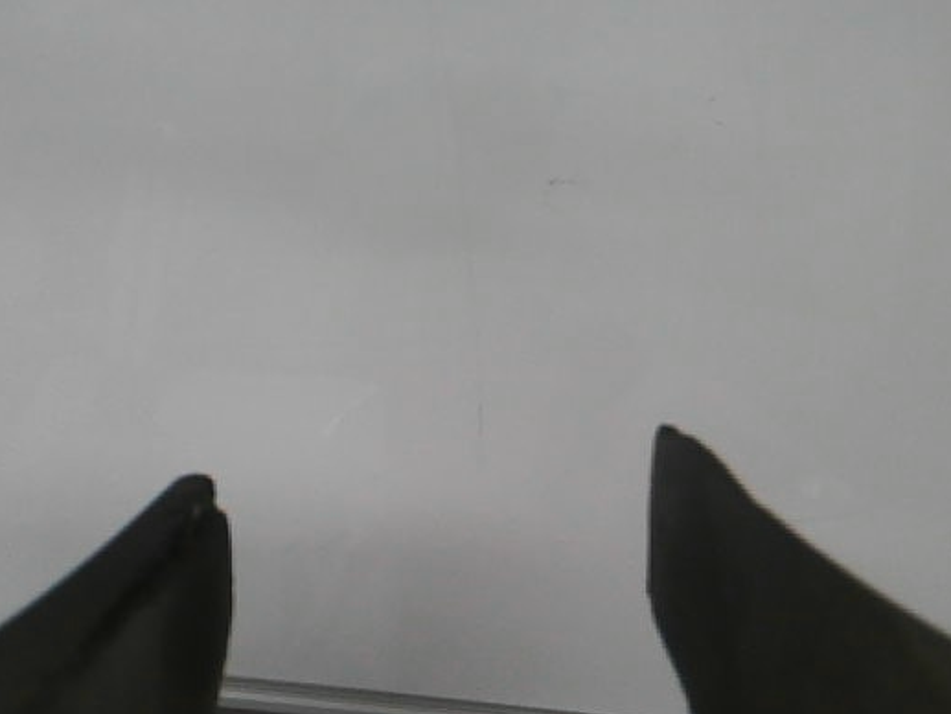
Operator: Ignoring left-right and up-down, how far ahead of the fingers along the gripper's axis is the whiteboard at x=355, y=195? Answer in a sentence.
Robot: The gripper's remaining advance to be level with the whiteboard at x=355, y=195 is 19.6 centimeters.
Operator: pointing line of jaws within 5 centimeters of the whiteboard at x=355, y=195
Robot: yes
